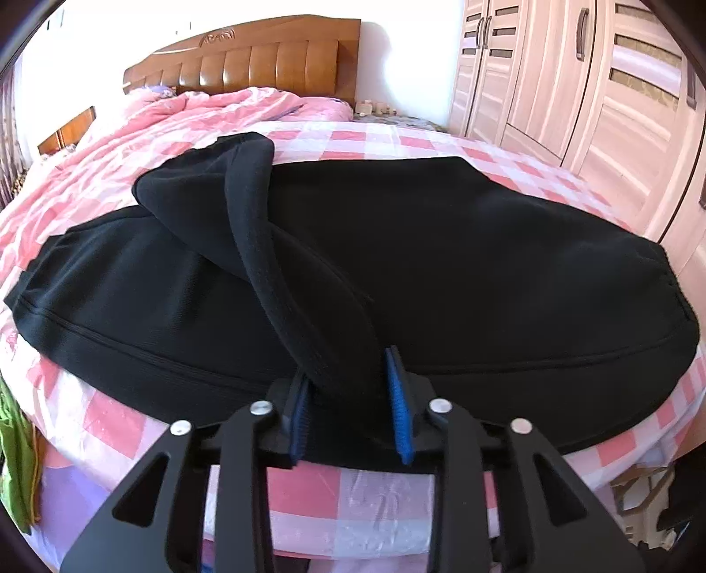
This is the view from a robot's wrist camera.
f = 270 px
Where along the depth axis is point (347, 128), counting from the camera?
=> Approximately 42.5 cm.
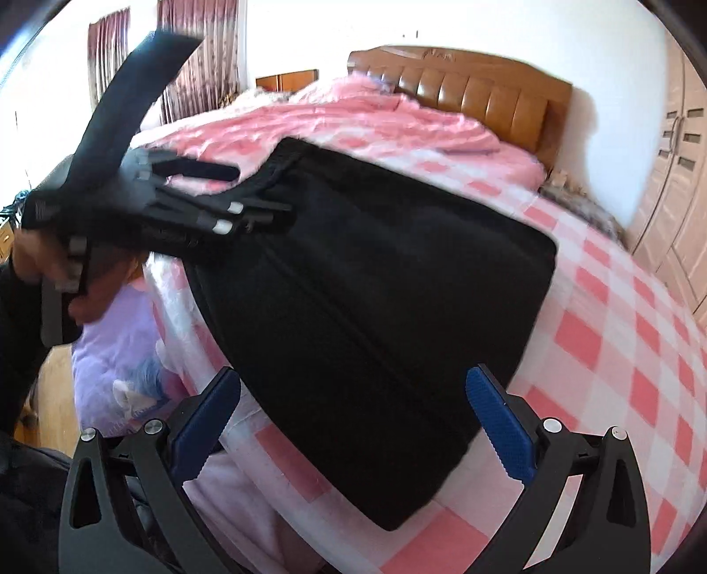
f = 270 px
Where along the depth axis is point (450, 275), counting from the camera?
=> Approximately 17.1 cm.
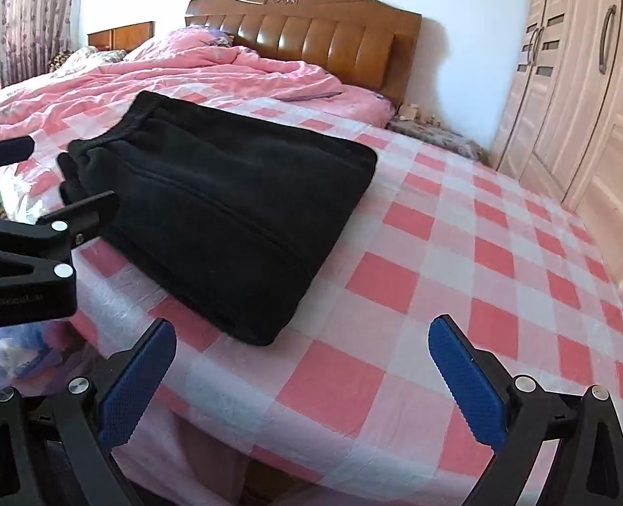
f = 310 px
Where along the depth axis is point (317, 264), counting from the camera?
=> Approximately 22.0 cm.
